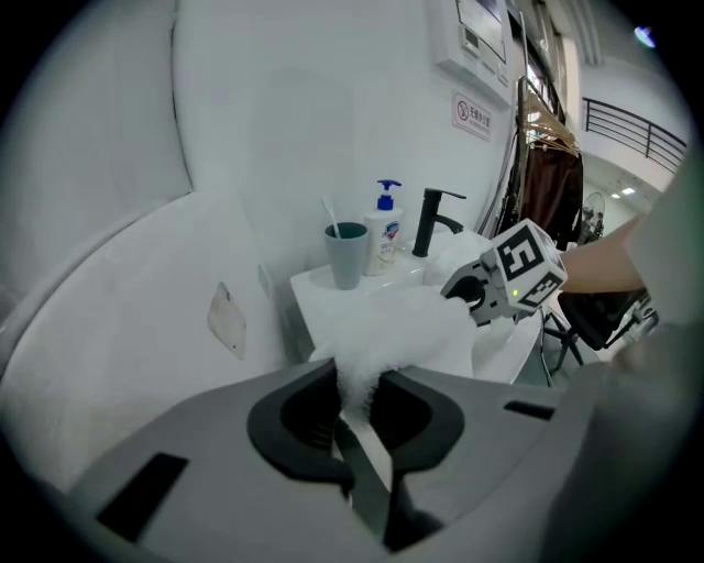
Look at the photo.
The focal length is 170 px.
**Camera-to-point at column 271, row 290 range?**
approx. 33.8 cm

**Next: depth of the point at column 403, row 230 minus depth of the point at column 234, row 364.**
approx. 37.9 cm

**Where along the depth axis is the point at column 348, row 282, counting from the camera?**
approx. 32.5 cm

**Which is nearest the camera out of the point at column 462, row 246 and the point at column 369, row 268?**
the point at column 369, row 268

**Camera distance of the point at column 461, row 173?**
approx. 45.5 cm

**What's the length of the vector from the point at column 348, row 282 to the point at column 234, row 364?**
approx. 24.2 cm

**Could you tell me how far apart the point at column 369, row 268 and the point at column 462, row 246 really are?**
approx. 34.2 cm

